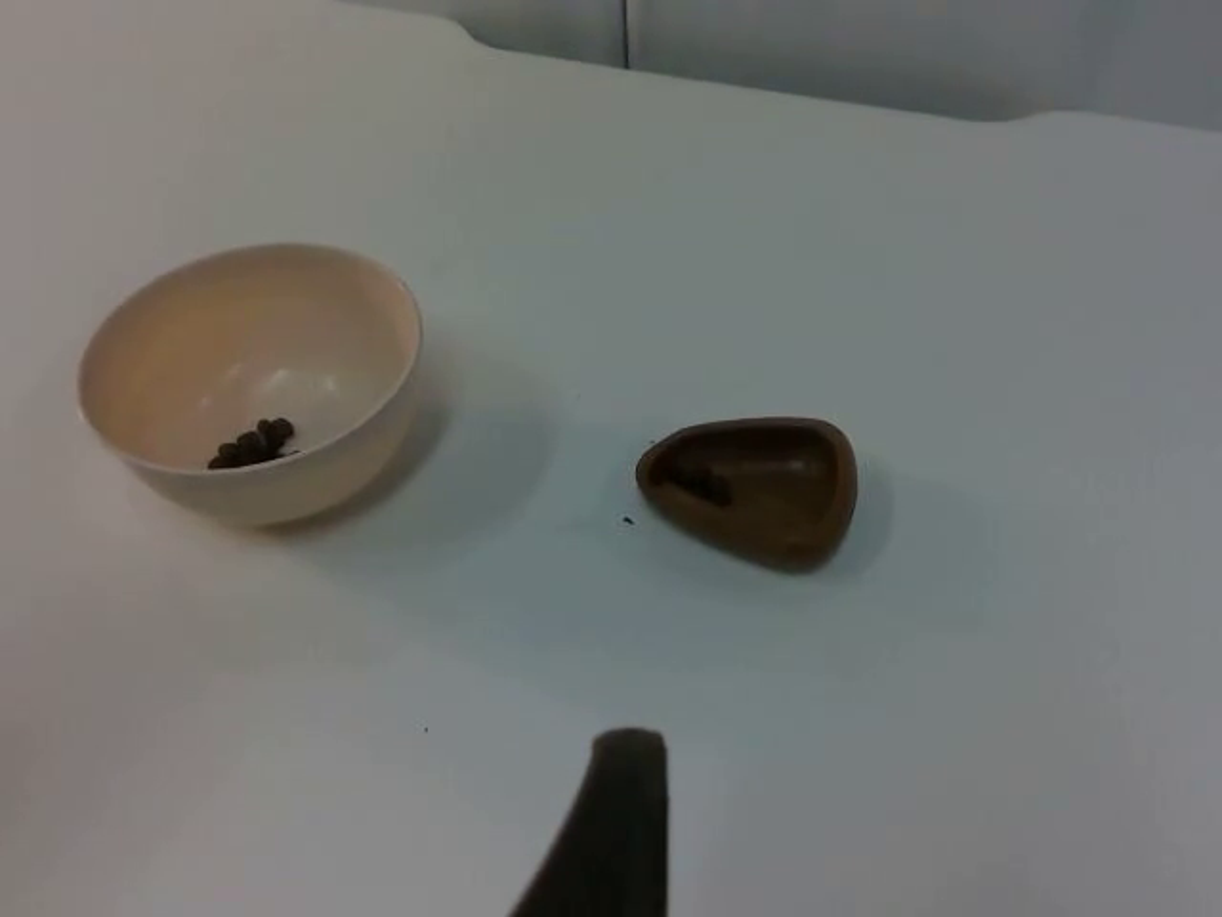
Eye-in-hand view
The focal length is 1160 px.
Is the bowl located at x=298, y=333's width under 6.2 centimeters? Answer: No.
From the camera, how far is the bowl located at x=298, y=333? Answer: 56.6 centimeters.
